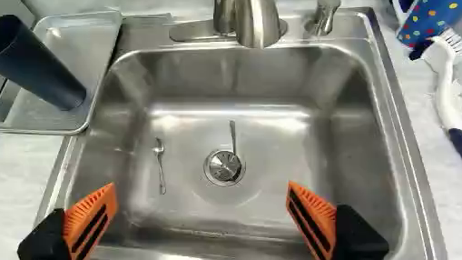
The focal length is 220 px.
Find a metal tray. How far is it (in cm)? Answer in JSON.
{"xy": [81, 40], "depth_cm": 53.9}
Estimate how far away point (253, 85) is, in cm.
56.1
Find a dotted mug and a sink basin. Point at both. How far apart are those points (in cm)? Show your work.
Dotted mug: at (438, 4), depth ~ 32.7 cm
Sink basin: at (315, 110), depth ~ 53.7 cm
Offset across the image ~ 17.0 cm
Depth offset = 53.7 - 32.7 = 21.0 cm
Total distance = sqrt(offset across the image**2 + depth offset**2) = sqrt(17.0**2 + 21.0**2) = 27.0 cm
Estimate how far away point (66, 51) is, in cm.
53.3
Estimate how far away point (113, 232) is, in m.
0.427
